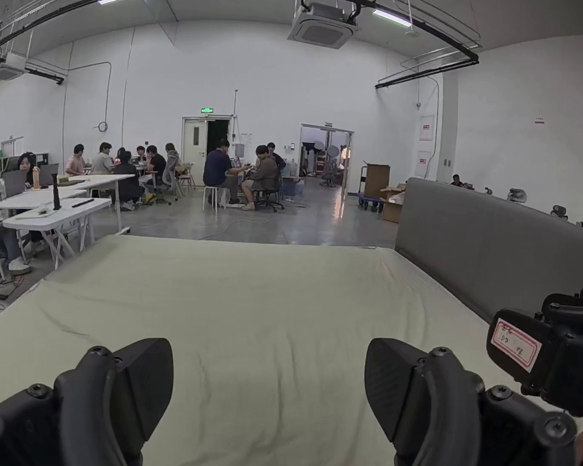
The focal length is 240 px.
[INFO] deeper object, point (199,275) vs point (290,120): point (290,120)
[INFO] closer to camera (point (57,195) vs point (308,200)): point (57,195)
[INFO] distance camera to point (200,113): 603 cm
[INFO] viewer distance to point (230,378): 53 cm
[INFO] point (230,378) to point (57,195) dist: 130 cm
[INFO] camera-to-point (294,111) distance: 655 cm
